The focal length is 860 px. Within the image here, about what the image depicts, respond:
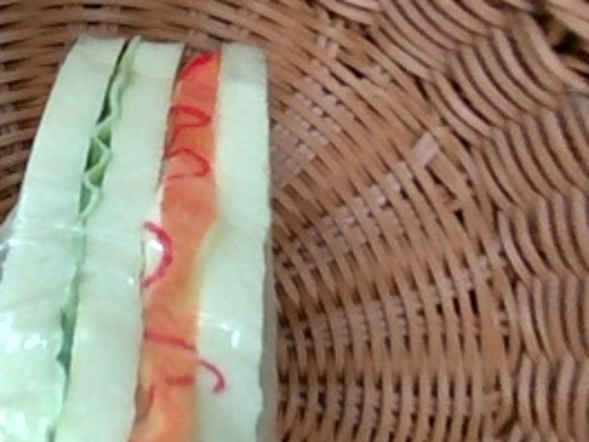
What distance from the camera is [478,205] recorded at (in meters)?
0.229

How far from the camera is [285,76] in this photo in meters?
0.219

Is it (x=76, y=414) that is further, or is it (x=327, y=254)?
(x=327, y=254)

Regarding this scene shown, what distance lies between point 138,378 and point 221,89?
0.074 meters

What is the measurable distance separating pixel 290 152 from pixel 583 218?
0.229 ft

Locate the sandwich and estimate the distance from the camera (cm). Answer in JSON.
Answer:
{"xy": [130, 374], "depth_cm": 14.7}

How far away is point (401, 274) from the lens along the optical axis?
231 millimetres

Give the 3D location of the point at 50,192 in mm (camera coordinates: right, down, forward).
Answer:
(-49, -6, 168)

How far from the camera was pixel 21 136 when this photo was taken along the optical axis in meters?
0.210

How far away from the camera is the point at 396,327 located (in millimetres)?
233

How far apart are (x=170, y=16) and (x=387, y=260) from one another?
3.30 inches

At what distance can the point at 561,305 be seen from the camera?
0.734ft

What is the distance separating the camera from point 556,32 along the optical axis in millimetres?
183

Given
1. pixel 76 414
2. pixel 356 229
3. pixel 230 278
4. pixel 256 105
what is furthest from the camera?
pixel 356 229

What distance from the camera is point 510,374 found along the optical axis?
9.39 inches

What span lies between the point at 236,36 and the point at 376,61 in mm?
35

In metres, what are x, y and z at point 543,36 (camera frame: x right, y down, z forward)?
(0.050, -0.038, 0.186)
